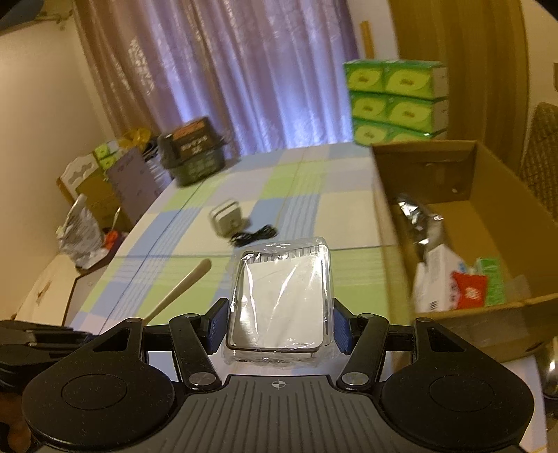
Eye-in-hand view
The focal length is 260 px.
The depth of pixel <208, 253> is 49 centimetres.
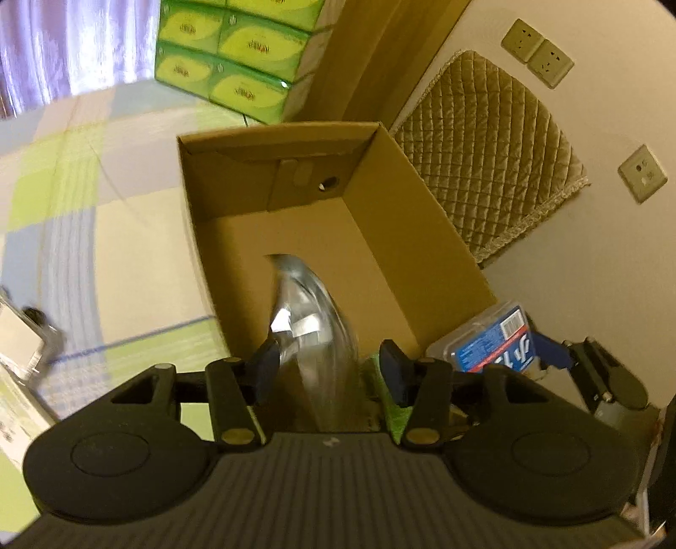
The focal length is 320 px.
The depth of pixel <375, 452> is 6 centimetres.
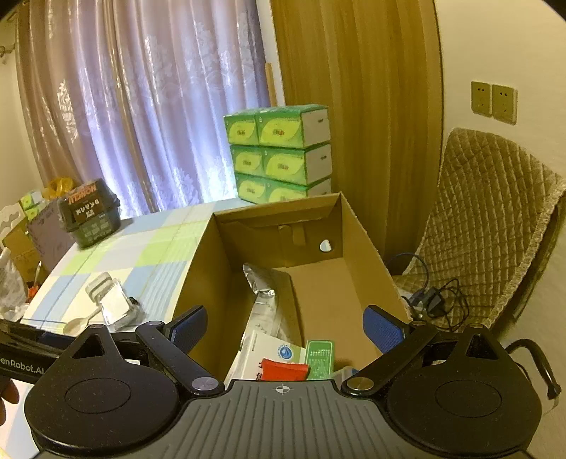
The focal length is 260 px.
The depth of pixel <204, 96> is 131 centimetres.
